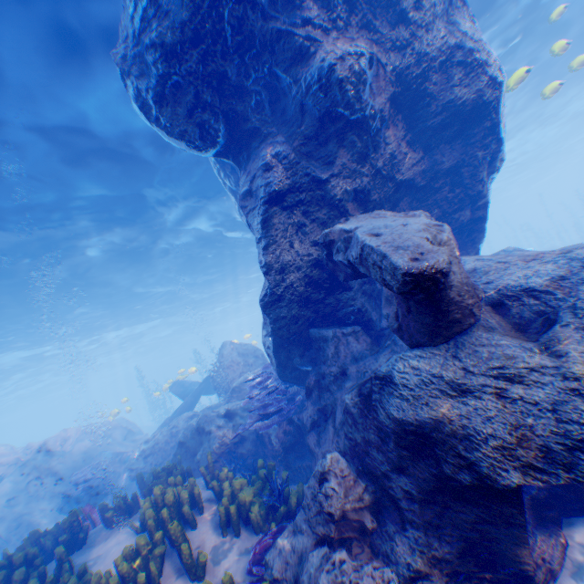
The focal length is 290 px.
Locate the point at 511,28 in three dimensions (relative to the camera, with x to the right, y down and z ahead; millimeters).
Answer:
(10082, -12094, 13414)

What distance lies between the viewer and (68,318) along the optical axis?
24.0 m

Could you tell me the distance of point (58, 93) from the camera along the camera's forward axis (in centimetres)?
823

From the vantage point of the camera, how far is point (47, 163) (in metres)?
10.1

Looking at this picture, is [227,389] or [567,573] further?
[227,389]

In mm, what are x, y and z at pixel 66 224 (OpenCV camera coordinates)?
(-10381, -3083, 13422)

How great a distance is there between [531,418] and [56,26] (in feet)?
37.7

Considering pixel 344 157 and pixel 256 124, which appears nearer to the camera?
pixel 344 157

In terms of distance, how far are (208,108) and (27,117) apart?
6.99 meters

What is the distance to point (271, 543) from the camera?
440 centimetres

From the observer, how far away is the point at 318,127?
5.64 metres

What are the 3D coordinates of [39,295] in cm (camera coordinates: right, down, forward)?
(-1597, 20, 1848)

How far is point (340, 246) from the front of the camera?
448 centimetres

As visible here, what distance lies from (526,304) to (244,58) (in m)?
5.99

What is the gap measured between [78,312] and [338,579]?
27.4 m

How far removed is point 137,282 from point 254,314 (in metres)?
46.5

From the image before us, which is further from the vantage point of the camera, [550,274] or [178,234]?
[178,234]

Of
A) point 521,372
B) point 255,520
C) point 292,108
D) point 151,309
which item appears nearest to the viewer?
point 521,372

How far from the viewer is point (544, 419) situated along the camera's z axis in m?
2.55

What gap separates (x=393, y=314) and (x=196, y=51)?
5.33 meters

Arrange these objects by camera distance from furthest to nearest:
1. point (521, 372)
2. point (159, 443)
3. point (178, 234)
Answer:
1. point (178, 234)
2. point (159, 443)
3. point (521, 372)

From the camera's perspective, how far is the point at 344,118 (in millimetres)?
5340

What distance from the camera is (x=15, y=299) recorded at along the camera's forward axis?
1781 cm
